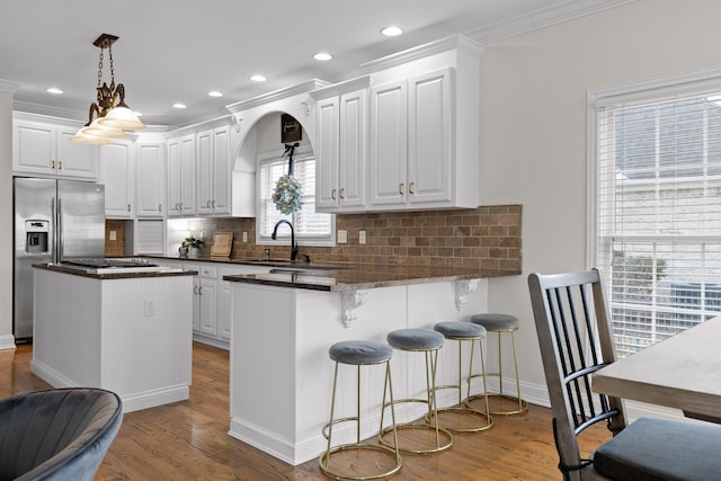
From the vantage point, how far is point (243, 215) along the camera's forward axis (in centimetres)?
606

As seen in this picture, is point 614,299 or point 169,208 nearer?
point 614,299

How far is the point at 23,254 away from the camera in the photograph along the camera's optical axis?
573 centimetres

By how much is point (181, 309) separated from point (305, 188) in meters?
2.18

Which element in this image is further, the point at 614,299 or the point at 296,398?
the point at 614,299

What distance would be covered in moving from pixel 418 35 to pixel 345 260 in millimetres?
2111

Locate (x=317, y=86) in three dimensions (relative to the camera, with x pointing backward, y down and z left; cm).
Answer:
(-486, -141, 40)

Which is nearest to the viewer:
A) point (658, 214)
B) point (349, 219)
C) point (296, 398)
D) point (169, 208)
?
point (296, 398)

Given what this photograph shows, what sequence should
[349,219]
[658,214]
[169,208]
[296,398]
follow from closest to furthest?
[296,398] < [658,214] < [349,219] < [169,208]

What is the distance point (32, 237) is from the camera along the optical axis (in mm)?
5816

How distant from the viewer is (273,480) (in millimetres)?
2486

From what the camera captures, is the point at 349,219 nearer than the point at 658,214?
No

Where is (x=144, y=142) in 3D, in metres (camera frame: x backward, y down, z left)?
(-6.95, -1.28, 2.82)

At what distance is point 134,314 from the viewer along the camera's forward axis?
357 centimetres

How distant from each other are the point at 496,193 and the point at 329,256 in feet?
6.28

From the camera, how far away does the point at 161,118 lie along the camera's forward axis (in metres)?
7.00

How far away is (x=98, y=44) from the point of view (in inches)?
168

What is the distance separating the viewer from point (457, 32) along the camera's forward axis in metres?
4.02

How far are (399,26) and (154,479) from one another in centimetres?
328

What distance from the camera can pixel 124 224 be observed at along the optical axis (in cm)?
727

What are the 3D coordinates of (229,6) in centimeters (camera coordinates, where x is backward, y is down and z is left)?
(-359, -158, 89)

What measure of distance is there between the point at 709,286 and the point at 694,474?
219cm

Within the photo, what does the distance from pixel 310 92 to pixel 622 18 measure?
8.42 feet
